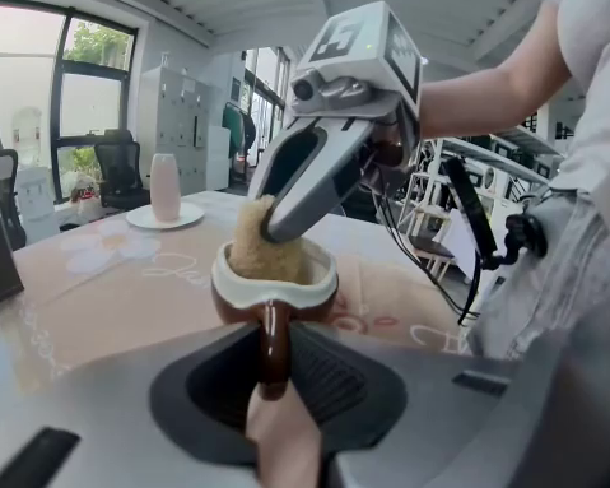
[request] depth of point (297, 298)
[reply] Estimated at 11.9 cm.
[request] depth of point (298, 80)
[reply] Estimated at 12.4 cm.
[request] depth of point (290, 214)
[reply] Estimated at 11.7 cm.
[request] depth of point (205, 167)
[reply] Estimated at 238.8 cm.
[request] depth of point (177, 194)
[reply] Estimated at 31.5 cm.
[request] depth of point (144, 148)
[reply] Estimated at 155.4 cm.
